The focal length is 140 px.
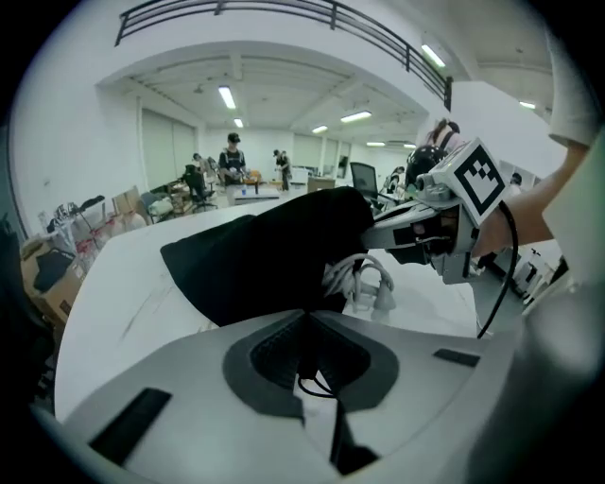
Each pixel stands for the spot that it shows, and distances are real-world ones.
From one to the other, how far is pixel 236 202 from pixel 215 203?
2458 mm

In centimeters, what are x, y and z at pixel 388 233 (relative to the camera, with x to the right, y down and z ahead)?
(9.3, -0.7, 14.7)

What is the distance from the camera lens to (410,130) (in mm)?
3355

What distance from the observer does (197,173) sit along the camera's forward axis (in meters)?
2.483

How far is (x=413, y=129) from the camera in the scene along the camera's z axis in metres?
3.122

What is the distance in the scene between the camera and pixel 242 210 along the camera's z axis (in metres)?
0.462

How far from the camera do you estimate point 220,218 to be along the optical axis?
0.395 m

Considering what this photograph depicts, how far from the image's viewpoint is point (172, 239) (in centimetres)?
27.3

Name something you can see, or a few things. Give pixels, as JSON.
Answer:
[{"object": "white cable", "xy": [364, 283]}]

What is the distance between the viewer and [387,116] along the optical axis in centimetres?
293.8

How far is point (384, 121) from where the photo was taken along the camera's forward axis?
312.6cm

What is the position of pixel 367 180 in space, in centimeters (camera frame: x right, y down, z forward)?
(77.0, -73.3, 161.2)
